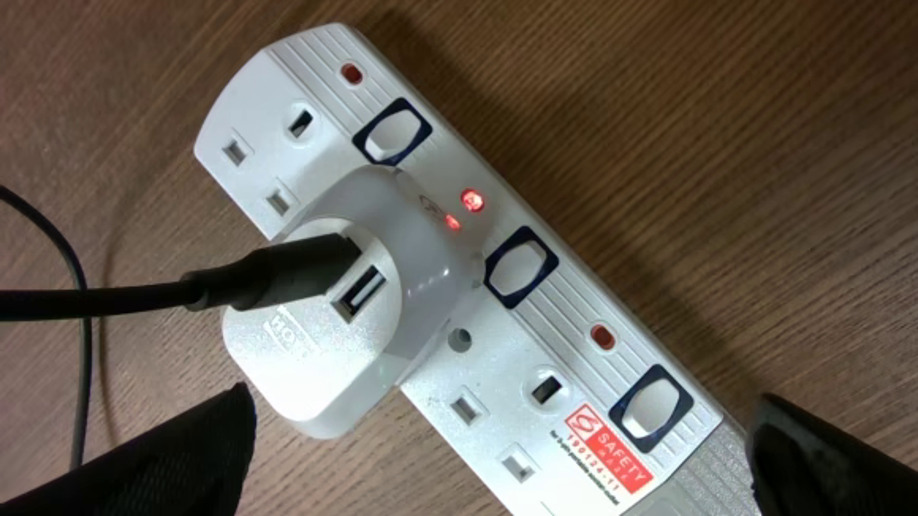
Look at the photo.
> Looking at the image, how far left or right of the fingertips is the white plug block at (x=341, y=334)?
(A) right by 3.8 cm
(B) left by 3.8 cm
(B)
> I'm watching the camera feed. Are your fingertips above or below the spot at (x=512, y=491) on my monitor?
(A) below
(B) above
(B)
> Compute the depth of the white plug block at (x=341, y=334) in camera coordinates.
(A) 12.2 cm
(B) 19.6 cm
(A)
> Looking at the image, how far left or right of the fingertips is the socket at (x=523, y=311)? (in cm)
Right by 0.6 cm.
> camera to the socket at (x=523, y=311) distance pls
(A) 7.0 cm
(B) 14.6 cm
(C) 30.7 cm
(B)
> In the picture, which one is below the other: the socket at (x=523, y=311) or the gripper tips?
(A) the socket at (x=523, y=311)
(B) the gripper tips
(B)
